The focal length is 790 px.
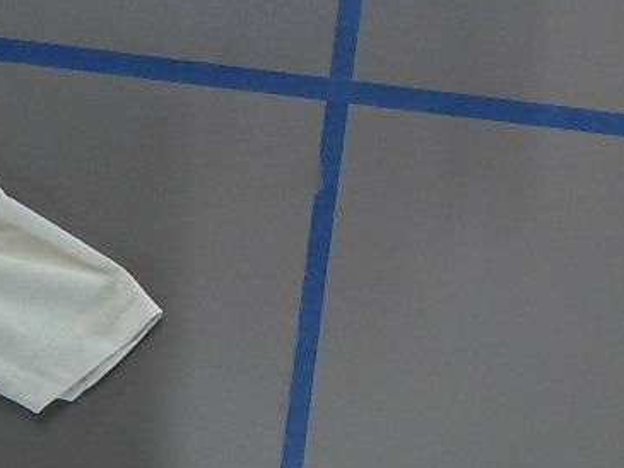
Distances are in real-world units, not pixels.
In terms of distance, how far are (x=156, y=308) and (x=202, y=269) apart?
0.027m

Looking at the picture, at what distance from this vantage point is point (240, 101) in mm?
348

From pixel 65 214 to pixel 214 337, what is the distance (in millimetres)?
85

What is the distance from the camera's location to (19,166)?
344 mm

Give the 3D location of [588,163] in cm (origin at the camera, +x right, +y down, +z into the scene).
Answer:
(12.2, -3.1, 35.6)

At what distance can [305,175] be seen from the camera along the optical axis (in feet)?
1.146

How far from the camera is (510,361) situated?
1.159 feet

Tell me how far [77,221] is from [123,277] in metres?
0.032

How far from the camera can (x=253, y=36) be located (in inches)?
13.74

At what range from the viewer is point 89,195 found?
34.5 centimetres

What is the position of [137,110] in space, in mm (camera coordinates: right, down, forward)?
(-76, -54, 346)

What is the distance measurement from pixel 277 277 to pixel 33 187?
0.115 m

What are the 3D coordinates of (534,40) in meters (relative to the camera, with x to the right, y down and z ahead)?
(0.097, -0.084, 0.355)

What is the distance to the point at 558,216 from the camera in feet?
1.165

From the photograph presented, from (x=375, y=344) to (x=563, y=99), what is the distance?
135mm

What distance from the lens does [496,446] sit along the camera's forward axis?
353mm

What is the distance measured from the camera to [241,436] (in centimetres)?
34.6

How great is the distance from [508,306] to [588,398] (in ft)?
0.182
